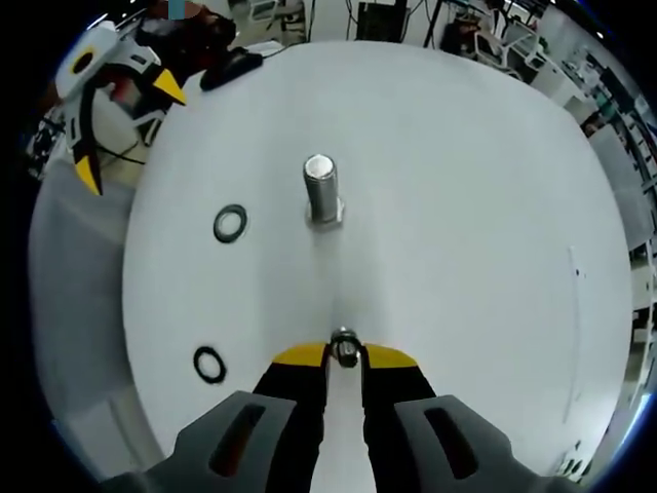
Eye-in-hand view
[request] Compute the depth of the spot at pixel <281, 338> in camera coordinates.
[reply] 14.9 centimetres
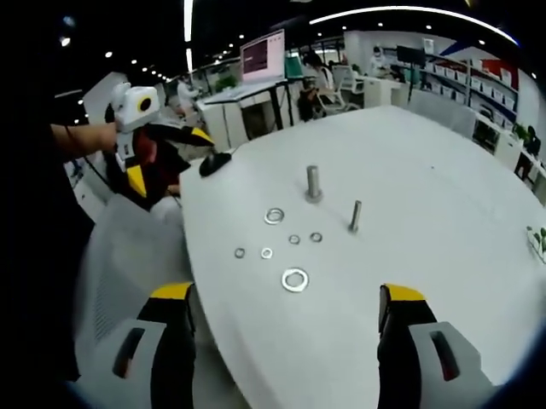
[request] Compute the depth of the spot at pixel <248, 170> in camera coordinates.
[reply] 44.1 centimetres
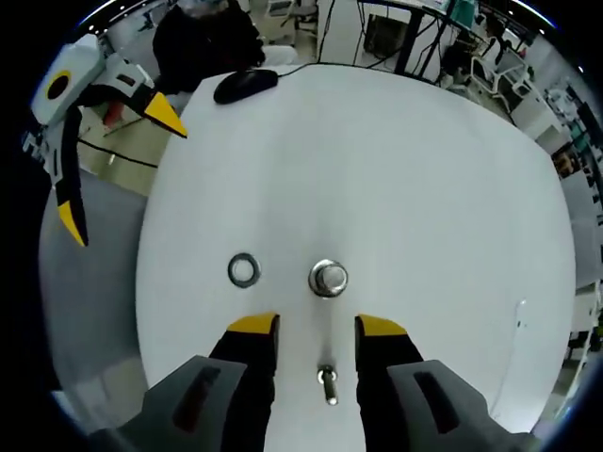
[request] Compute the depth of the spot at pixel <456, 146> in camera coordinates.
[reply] 23.0 centimetres
